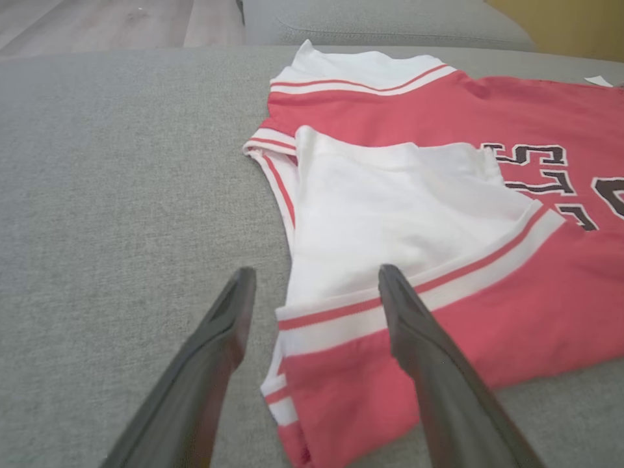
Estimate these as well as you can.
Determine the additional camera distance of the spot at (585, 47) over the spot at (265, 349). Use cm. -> Around 47.5 centimeters.
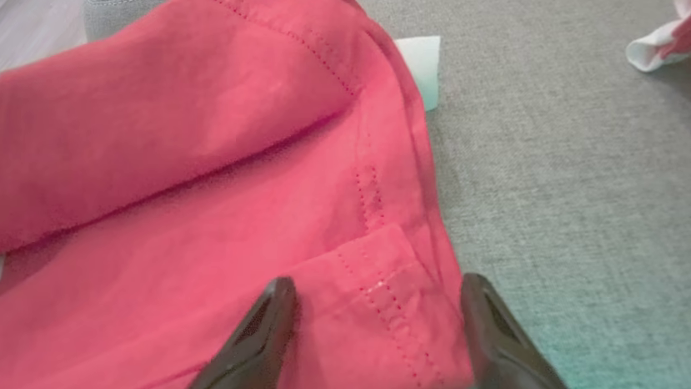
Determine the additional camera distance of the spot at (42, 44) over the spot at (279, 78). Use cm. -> Around 117.5 centimeters.
